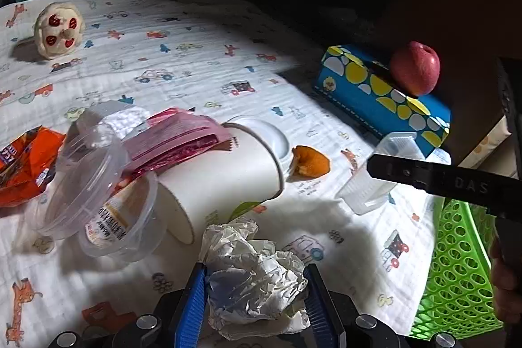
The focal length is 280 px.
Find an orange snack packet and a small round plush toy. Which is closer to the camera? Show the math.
Orange snack packet: pixel (310, 164), depth ≈ 27.3 cm
Small round plush toy: pixel (60, 24), depth ≈ 24.6 cm
Compare the depths: 24.6 < 27.3
Closer: small round plush toy
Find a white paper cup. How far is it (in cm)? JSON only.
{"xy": [212, 188], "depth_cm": 17.9}
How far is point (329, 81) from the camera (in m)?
0.401
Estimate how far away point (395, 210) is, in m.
0.300
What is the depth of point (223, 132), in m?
0.188
